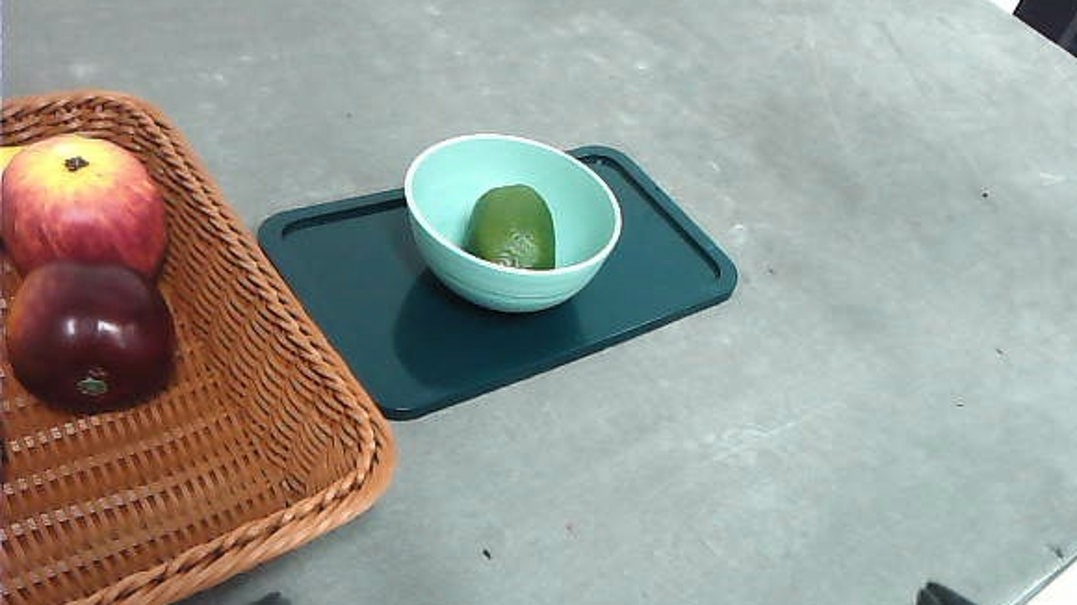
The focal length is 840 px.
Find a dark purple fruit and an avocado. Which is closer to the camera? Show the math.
Dark purple fruit: at (88, 329), depth ≈ 34.7 cm
Avocado: at (511, 227), depth ≈ 47.0 cm
Compare the depths: 34.7 < 47.0
Answer: dark purple fruit
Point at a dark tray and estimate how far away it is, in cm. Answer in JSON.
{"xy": [634, 286], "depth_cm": 53.3}
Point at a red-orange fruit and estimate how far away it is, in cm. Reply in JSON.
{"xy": [84, 199], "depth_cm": 37.4}
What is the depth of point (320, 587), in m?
0.364
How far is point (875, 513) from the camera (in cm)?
46.2
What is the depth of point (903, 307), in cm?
58.9
